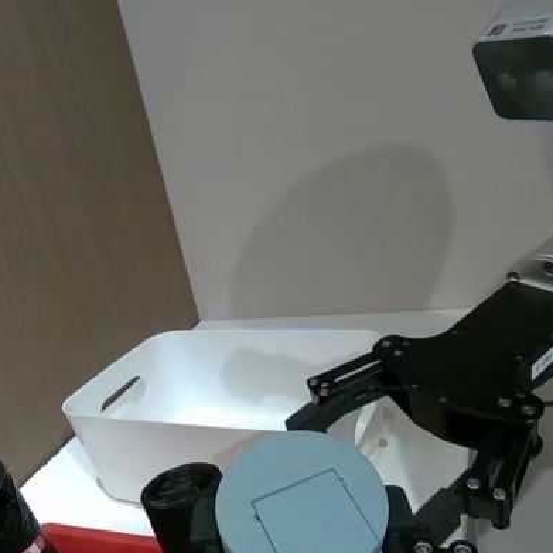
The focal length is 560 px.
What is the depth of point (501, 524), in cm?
20.5
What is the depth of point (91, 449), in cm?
55.2
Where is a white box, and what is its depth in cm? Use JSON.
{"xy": [193, 395], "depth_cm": 72.1}
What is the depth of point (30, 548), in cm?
39.5
